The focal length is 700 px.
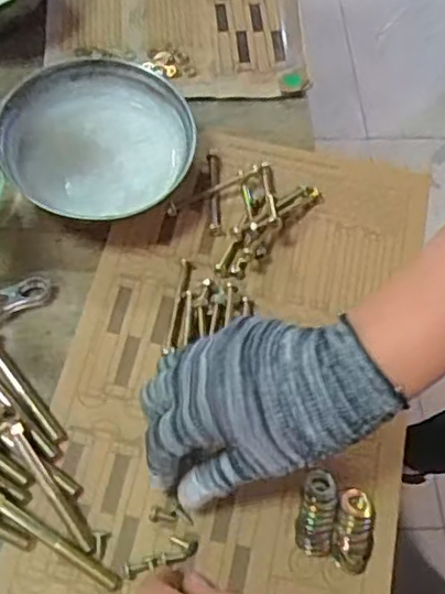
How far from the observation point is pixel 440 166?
1.578m

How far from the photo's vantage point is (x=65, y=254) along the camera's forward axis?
517 millimetres

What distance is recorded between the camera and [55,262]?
513 mm

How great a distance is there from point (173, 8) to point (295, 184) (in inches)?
8.58

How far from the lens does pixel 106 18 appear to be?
632mm

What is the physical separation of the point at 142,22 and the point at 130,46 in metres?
0.032

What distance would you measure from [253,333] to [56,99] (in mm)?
273

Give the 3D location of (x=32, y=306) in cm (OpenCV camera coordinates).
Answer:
(-13.6, 0.7, 48.9)

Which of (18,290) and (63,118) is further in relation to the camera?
(63,118)

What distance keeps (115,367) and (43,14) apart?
355mm

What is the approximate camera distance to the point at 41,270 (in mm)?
507

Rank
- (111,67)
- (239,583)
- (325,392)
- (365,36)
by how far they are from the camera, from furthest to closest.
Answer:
(365,36) > (111,67) > (239,583) > (325,392)

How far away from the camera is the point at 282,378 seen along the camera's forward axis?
1.194 ft

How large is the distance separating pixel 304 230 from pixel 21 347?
22.8 cm

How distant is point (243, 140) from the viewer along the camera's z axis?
0.573 metres

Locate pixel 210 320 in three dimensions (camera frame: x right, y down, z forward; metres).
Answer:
(-0.009, 0.016, 0.484)

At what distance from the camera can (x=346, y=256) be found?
0.527 metres

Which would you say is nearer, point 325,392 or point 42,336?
point 325,392

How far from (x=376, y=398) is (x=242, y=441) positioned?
7.2cm

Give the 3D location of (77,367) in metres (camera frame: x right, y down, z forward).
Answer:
(-0.100, 0.049, 0.470)

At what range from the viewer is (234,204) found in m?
0.544

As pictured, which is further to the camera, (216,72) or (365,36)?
(365,36)

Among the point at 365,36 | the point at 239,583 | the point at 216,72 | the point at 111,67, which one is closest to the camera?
the point at 239,583
